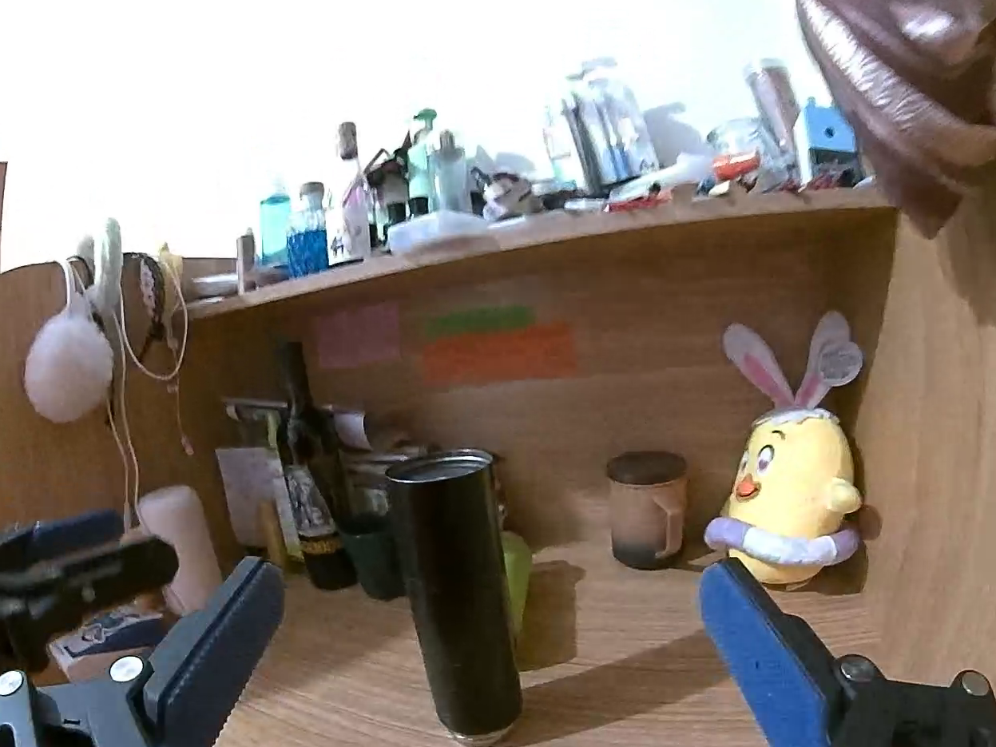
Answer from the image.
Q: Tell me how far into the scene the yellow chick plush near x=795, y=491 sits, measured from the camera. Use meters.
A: 0.381 m
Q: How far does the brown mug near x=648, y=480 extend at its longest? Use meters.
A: 0.134 m
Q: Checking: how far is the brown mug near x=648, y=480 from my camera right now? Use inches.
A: 19.6 in
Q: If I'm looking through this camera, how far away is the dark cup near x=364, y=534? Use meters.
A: 0.497 m
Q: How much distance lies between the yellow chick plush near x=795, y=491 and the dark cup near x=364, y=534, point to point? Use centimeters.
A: 42.6 cm
